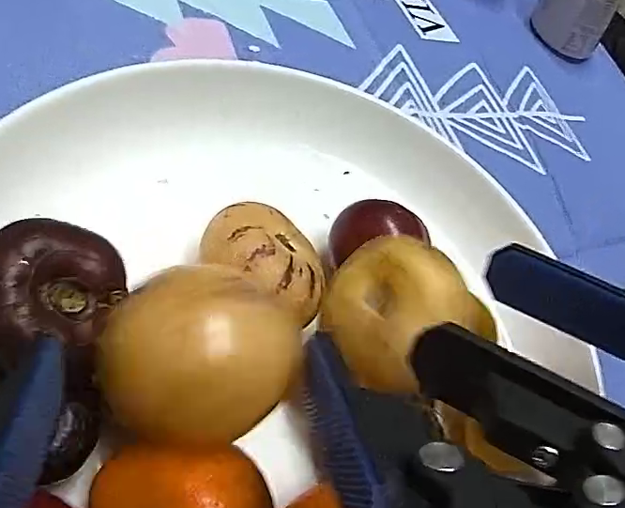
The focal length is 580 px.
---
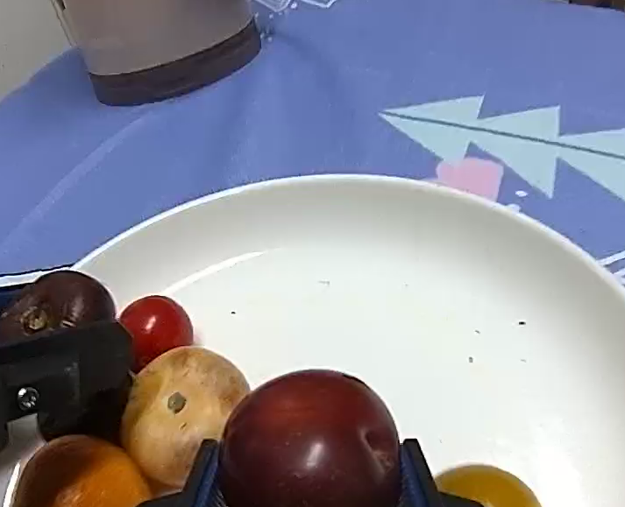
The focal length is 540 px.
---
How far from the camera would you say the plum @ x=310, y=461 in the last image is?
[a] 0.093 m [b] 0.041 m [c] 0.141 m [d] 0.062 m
[a]

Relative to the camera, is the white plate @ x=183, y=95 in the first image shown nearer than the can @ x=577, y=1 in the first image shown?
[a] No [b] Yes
[b]

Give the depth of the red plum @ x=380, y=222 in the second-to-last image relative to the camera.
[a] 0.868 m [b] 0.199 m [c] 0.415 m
[b]

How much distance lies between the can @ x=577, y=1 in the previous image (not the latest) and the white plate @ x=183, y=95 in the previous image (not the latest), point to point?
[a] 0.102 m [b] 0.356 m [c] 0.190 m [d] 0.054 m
[b]

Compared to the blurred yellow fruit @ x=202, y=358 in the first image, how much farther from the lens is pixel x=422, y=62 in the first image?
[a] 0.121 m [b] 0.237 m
[b]

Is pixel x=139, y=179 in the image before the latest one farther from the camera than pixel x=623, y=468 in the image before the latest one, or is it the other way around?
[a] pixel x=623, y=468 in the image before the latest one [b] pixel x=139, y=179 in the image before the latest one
[b]

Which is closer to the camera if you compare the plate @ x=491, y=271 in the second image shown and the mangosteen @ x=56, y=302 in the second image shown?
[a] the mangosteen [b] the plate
[a]

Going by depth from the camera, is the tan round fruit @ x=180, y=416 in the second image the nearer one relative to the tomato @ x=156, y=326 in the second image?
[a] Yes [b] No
[a]

